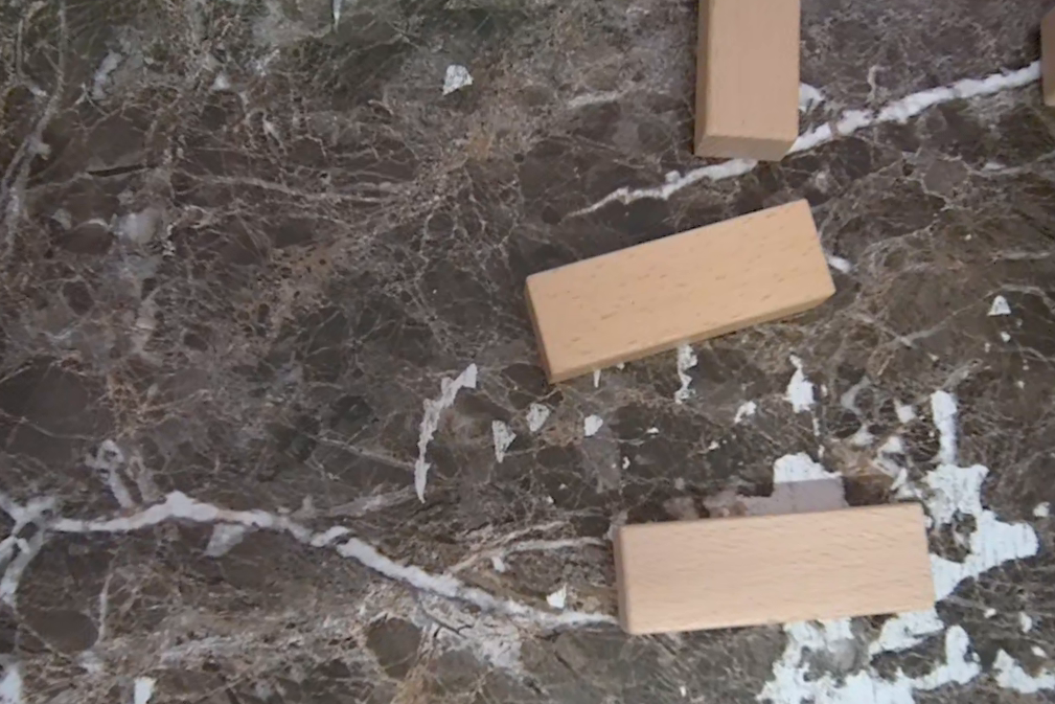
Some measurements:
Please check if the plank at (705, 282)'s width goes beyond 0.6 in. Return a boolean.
true
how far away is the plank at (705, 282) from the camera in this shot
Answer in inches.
8.3
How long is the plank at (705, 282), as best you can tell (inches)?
3.5
